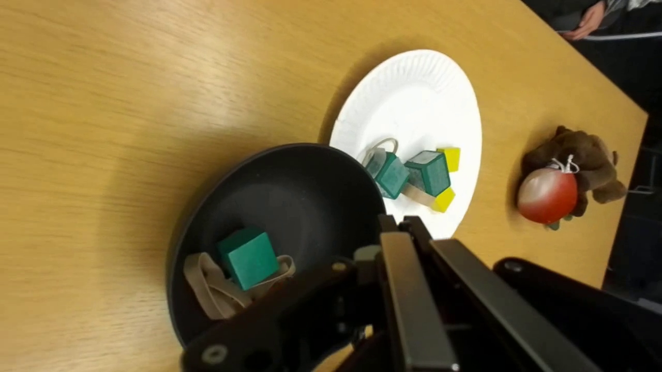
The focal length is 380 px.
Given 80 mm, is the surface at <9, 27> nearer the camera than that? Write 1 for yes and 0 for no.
0
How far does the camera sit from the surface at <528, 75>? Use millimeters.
512 mm
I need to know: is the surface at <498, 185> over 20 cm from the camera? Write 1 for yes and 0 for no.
1
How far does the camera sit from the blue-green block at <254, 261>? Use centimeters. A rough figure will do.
26 cm
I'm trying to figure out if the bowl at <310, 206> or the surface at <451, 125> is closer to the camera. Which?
the bowl at <310, 206>
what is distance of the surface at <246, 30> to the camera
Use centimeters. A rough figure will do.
27 cm
